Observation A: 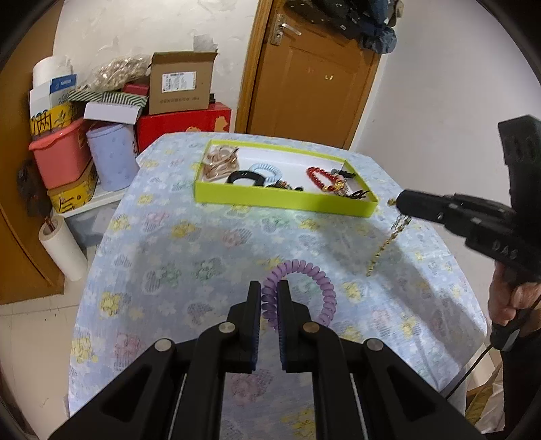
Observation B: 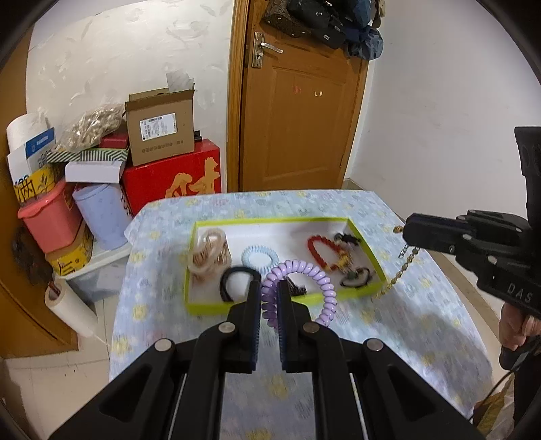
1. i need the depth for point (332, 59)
It's about 0.809 m away.
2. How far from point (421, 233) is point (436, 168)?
Around 1.171 m, point to point.
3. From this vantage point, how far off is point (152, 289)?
I'd estimate 0.260 m.
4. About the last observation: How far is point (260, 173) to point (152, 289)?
Close to 0.935 m.
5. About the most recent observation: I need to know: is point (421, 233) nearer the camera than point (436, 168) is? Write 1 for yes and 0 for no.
1
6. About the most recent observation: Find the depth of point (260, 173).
Looks like 1.095 m.
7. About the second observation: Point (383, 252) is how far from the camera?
0.357 m or so.
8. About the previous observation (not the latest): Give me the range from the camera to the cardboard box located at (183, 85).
The camera is 0.591 m from the cardboard box located at (183, 85).
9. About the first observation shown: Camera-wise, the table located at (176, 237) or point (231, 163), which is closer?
Looks like the table located at (176, 237).
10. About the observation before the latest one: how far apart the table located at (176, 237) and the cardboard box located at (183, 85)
Close to 0.706 m.
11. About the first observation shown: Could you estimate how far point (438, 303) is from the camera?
0.213 m.
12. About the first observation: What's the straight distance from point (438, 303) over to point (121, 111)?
Close to 0.917 m.
